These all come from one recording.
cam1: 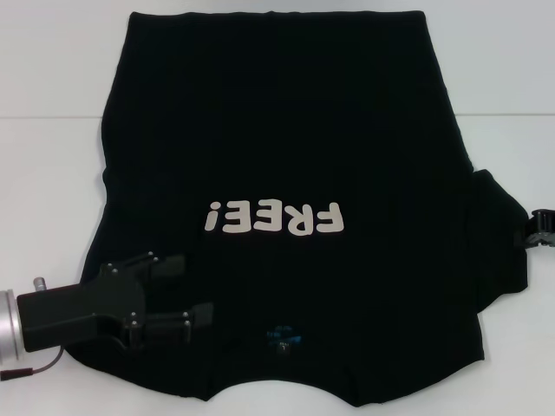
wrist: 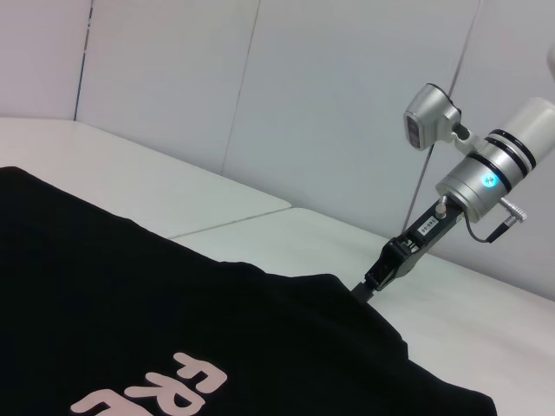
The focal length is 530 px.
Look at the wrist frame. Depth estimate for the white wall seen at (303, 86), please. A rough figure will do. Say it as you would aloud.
ninety-one centimetres

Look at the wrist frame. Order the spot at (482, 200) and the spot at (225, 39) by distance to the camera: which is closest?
the spot at (482, 200)

